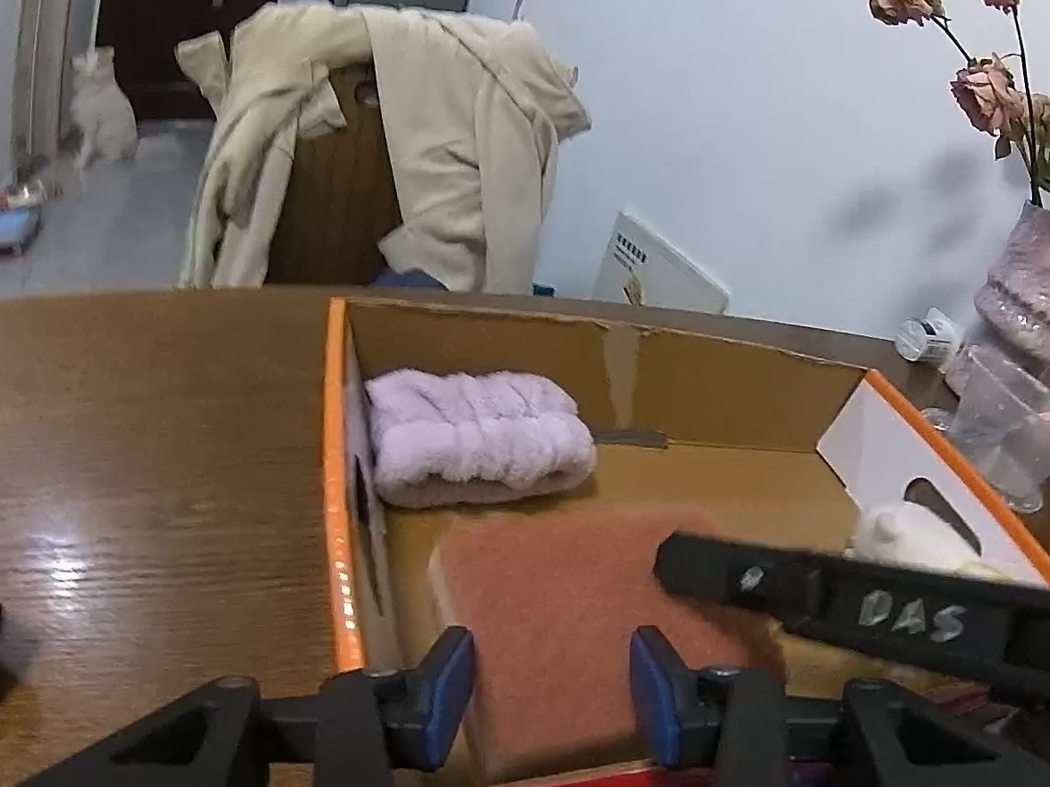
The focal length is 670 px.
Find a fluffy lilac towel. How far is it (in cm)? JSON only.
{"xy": [479, 436], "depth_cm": 27.4}
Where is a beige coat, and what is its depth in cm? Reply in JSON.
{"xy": [461, 150], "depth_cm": 84.6}
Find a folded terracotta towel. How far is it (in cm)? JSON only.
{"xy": [560, 588], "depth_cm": 16.8}
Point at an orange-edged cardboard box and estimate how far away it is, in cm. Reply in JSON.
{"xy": [338, 454], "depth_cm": 19.3}
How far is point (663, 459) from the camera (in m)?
0.37
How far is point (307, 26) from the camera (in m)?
0.69
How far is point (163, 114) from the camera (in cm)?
317.2
